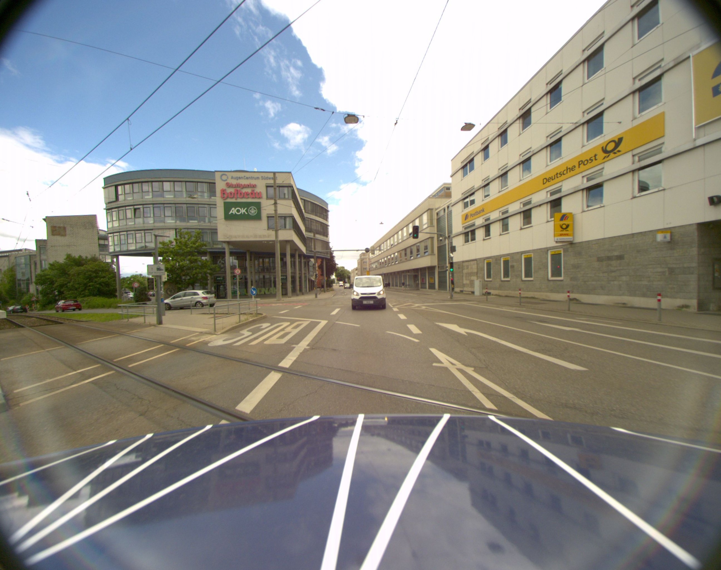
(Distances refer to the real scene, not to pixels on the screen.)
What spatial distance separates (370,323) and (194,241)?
2948 centimetres

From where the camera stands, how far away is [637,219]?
452 inches

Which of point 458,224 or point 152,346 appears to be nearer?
point 152,346

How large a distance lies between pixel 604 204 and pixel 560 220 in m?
1.86

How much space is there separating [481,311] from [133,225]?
148 feet

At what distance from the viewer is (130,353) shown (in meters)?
6.99

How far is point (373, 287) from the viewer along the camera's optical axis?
1521cm

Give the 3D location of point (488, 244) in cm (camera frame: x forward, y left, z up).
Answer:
(2248, -1123, 384)

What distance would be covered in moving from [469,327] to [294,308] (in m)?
12.9

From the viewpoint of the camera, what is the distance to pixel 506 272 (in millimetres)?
20608

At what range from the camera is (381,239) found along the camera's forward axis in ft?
228

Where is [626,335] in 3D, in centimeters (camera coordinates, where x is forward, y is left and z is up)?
(721, -754, -134)

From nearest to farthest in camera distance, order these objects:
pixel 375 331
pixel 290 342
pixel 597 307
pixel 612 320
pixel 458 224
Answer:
pixel 290 342 → pixel 375 331 → pixel 612 320 → pixel 597 307 → pixel 458 224

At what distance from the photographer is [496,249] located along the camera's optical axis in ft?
70.3

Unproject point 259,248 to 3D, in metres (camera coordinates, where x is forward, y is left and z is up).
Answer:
(35.39, 14.37, 5.45)

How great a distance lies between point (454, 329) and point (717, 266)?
11.1 metres

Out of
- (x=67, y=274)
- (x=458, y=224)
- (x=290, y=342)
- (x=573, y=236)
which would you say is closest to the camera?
(x=290, y=342)

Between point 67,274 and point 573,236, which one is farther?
point 67,274

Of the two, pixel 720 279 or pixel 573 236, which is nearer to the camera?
pixel 720 279

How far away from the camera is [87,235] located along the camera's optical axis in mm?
50763

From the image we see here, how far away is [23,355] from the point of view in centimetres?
727

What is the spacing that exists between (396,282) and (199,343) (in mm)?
52789

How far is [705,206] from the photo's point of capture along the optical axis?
9411mm
